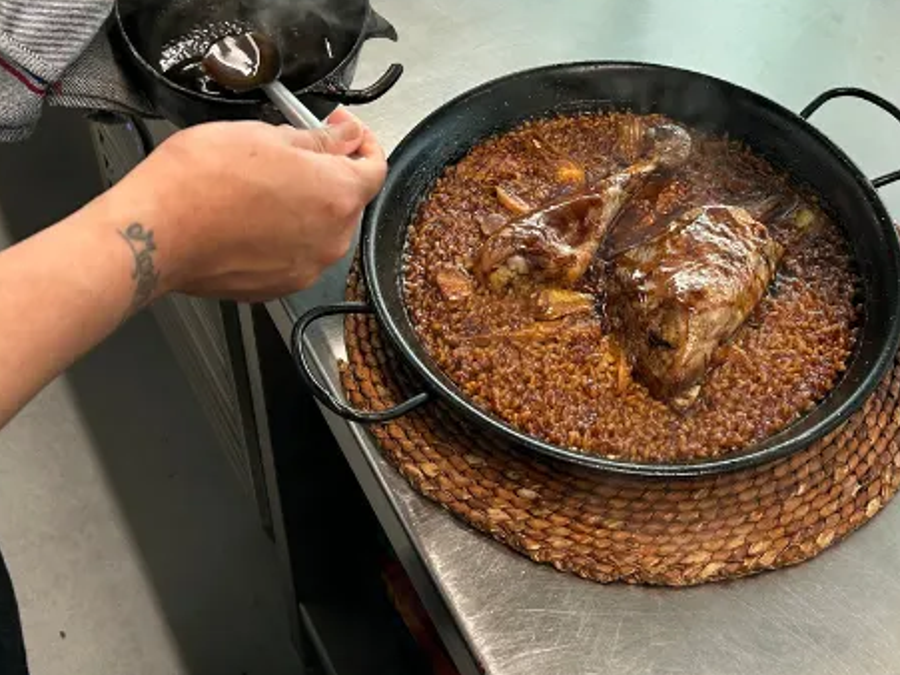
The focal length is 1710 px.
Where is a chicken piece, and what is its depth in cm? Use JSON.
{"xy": [573, 222], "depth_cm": 106.8}
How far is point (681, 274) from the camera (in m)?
1.021
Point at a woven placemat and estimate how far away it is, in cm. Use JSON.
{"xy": [665, 508], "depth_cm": 100.0}
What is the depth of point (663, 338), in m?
1.007
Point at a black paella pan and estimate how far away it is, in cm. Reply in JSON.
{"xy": [687, 110], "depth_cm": 114.0}
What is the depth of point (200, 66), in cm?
108.4
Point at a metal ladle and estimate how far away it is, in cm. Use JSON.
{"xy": [256, 72], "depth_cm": 108.4}
